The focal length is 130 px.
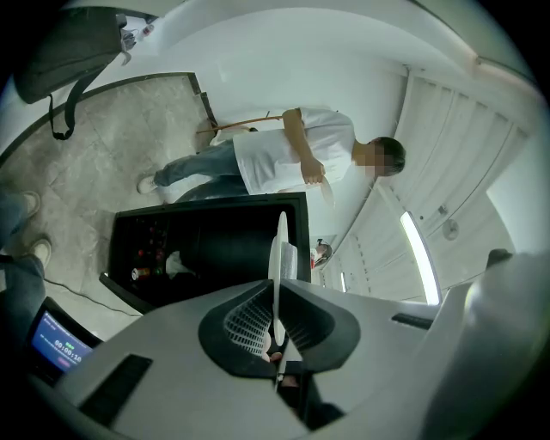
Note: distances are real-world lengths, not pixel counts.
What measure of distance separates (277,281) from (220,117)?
2019 millimetres

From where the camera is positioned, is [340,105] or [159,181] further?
[340,105]

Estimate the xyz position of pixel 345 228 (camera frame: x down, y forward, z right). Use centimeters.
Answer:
(33.2, 339.2, 203.4)

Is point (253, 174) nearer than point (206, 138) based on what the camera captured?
Yes

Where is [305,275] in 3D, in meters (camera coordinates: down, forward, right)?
(0.135, 0.277, 0.072)

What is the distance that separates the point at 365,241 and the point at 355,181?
1537 mm

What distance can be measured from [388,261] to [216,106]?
3.680 metres

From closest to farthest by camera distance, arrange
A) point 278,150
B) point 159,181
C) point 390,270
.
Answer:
1. point 278,150
2. point 159,181
3. point 390,270

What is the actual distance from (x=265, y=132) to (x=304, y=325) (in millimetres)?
619

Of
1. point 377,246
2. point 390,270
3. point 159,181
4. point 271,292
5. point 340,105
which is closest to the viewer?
point 271,292

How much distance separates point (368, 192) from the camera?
2325 mm

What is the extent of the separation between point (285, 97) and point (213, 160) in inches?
55.75

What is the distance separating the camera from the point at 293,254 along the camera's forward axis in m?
0.131

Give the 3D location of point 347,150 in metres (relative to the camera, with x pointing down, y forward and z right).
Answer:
(-0.319, 0.544, 0.358)

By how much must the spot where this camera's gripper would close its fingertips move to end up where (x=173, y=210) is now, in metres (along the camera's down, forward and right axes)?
(-0.075, 0.275, -0.356)

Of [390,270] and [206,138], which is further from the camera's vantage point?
[390,270]

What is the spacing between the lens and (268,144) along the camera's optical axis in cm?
49.1

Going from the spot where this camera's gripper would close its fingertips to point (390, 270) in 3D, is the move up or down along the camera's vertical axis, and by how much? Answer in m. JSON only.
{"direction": "down", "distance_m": 0.929}

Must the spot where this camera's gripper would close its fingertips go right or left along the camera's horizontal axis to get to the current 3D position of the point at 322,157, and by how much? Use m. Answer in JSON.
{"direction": "right", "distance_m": 0.214}

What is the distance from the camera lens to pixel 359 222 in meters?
2.855

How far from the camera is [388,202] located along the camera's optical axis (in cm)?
173.4

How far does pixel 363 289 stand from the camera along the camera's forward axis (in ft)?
8.245

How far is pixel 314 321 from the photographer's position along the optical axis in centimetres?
6.2

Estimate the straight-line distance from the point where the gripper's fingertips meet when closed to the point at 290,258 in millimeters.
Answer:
21

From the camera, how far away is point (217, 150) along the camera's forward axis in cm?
52.3

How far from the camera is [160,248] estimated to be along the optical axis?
54.5 centimetres

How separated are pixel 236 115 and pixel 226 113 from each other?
140 millimetres
